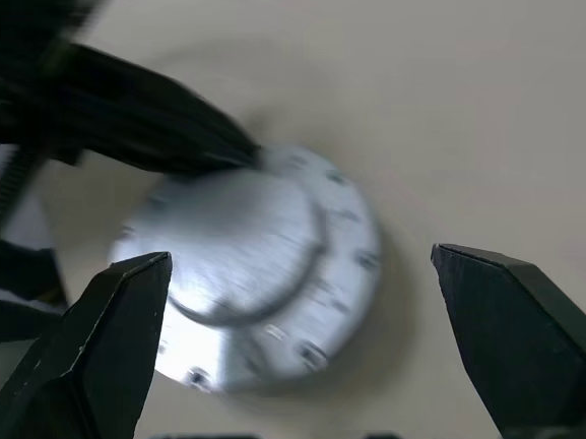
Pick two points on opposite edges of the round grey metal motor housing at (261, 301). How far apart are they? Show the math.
Real size ≈ 7.8 cm
Endpoints: (224, 172), (285, 380)
Size in pixels = √((285 − 224)² + (380 − 172)²) = 217 px
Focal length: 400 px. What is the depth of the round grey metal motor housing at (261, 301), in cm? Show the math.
Depth = focal length × real size / size in pixels = 400 × 7.8 / 217 = 14.4 cm
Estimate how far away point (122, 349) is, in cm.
7.0
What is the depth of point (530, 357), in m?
0.07
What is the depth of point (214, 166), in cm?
14.9
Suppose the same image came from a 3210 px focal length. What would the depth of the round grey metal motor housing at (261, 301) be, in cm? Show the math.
Depth = focal length × real size / size in pixels = 3210 × 7.8 / 217 = 115.4 cm
